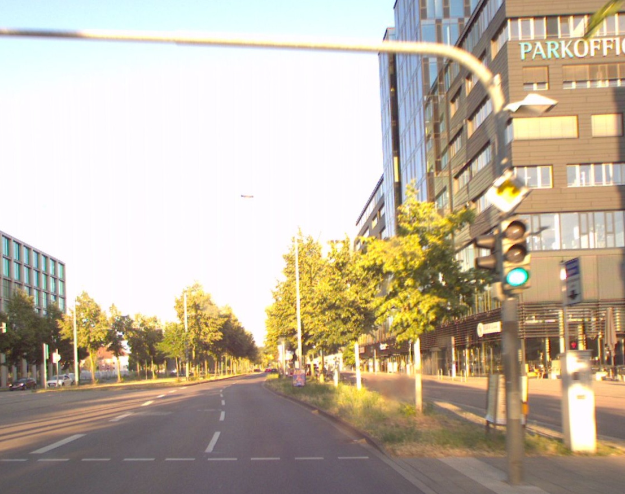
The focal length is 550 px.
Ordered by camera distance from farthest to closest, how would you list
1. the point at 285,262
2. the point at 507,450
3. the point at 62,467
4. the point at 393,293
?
the point at 285,262
the point at 393,293
the point at 507,450
the point at 62,467

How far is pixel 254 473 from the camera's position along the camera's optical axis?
7.13 m

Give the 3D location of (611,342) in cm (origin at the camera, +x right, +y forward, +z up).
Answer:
(1736, 3338, -566)

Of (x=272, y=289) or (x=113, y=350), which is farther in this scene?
(x=113, y=350)

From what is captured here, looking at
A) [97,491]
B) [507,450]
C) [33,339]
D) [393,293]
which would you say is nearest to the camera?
[97,491]

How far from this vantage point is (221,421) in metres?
14.4

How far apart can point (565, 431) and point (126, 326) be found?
215 ft

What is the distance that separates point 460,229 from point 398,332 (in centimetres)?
278

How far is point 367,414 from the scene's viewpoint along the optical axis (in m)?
13.6

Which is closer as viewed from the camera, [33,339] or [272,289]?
[272,289]

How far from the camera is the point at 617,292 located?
38063mm

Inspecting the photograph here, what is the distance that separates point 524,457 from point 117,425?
386 inches

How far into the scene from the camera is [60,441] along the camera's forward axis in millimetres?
10389

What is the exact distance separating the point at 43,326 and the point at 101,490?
257 feet

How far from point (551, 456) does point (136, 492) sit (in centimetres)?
637

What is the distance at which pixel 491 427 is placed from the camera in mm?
12083

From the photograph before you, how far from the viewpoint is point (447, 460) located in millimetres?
8147

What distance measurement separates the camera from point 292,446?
9624 millimetres

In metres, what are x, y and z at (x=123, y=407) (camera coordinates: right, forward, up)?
(-7.23, 19.56, -5.93)

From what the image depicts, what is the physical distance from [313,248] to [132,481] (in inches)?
1300

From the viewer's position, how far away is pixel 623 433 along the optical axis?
1169 cm

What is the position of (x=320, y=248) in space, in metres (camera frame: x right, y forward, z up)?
(0.42, 40.05, -0.21)

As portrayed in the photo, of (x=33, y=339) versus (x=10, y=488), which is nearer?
(x=10, y=488)
